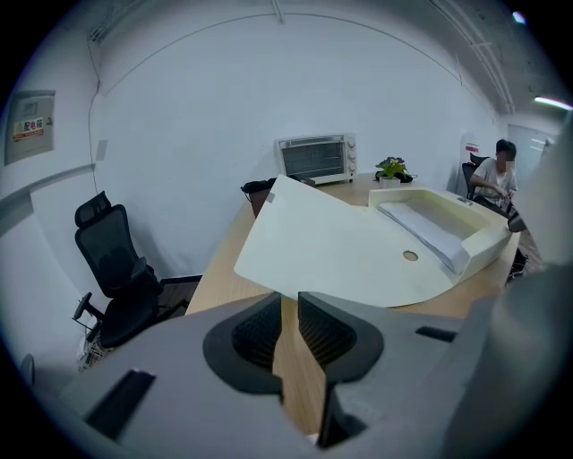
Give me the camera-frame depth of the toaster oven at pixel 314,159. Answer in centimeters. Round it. 64
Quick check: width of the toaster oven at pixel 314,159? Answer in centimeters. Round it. 23
